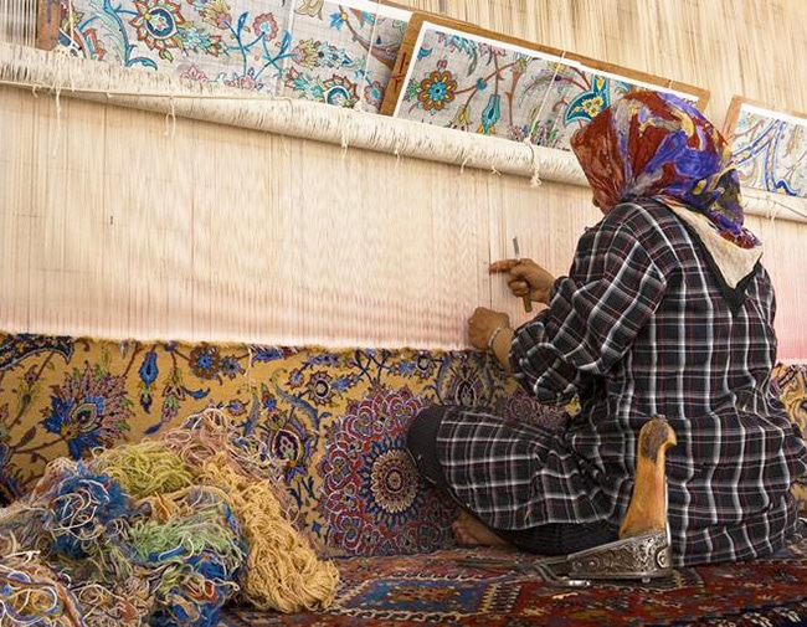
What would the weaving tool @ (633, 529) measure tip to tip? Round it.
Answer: 0.3 m
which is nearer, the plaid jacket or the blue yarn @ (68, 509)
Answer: the blue yarn
